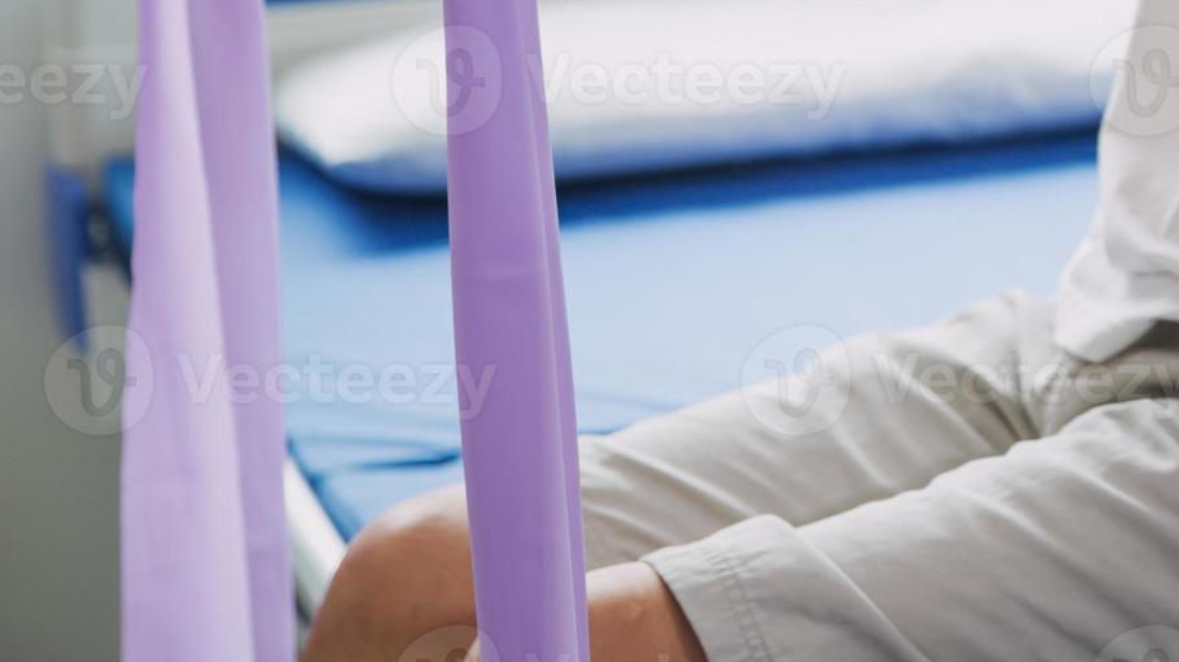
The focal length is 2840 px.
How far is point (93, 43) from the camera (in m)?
1.587
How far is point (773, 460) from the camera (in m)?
1.037
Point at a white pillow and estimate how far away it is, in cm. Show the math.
Position in the image: (746, 59)
Opposite edges: (283, 122), (1132, 13)
Size in the image = sqrt((1132 - 283)^2 + (122 - 13)^2) = 856 px
True size: about 48.0 cm
Depth = focal length * true size / size in the image = 2840 * 48.0 / 856 = 159.3 cm
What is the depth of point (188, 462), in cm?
105.0
